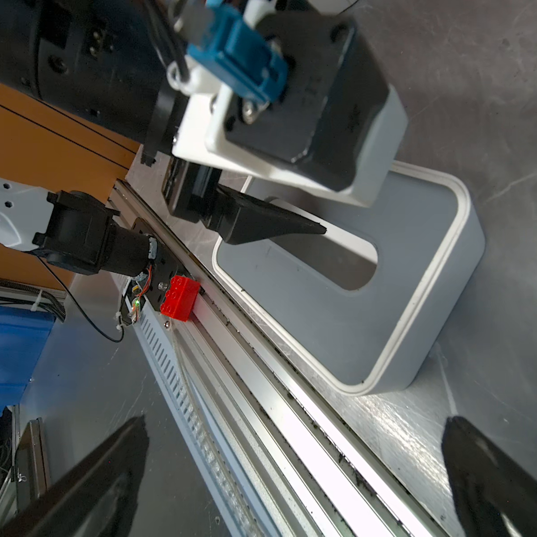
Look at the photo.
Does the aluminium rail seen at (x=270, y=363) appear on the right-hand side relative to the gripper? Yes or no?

no

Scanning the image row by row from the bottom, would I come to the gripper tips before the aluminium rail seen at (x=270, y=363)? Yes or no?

yes

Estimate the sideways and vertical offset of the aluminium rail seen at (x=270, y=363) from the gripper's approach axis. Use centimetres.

2.5 to the left / 11.6 down

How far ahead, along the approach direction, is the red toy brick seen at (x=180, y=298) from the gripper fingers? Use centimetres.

24.4

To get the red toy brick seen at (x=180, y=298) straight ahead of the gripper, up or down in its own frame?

down

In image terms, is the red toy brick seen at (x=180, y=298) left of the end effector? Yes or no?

yes

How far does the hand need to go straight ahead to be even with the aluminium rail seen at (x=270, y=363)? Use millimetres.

150

